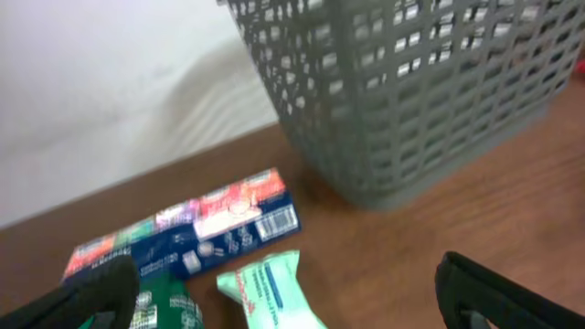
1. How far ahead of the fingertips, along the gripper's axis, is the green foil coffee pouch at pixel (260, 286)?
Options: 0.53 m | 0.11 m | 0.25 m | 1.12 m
0.11 m
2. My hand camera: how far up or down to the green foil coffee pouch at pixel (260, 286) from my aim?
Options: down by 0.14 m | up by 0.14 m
down by 0.14 m
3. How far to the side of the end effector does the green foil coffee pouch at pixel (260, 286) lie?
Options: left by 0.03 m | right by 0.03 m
left by 0.03 m
